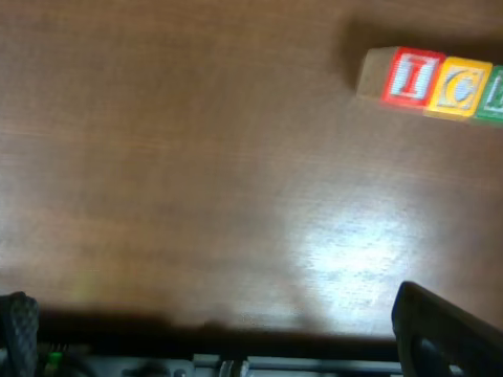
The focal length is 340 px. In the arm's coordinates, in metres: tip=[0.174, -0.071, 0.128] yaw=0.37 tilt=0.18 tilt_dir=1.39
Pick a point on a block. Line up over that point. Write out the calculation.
Block: pixel (463, 72)
Where the gripper would land: (183, 176)
Gap right in the image ≈ 0.158 m
Gap up in the image ≈ 0.068 m
Image right, in the arm's axes = (cos(yaw), sin(yaw)) = (cos(0.37), sin(0.37)) = (0.932, 0.362)
Image up, in the arm's axes = (-sin(yaw), cos(yaw)) = (-0.362, 0.932)
Move = gap right * image right + gap up * image up = 0.158 * (0.932, 0.362) + 0.068 * (-0.362, 0.932) = (0.123, 0.121) m
New position = tip + move = (0.174, -0.071) + (0.123, 0.121) = (0.297, 0.050) m
Length of the move = sqrt(0.123^2 + 0.121^2) = 0.173 m
Lined up before moving (within 0.02 m)? 0.173 >= 0.02, so no
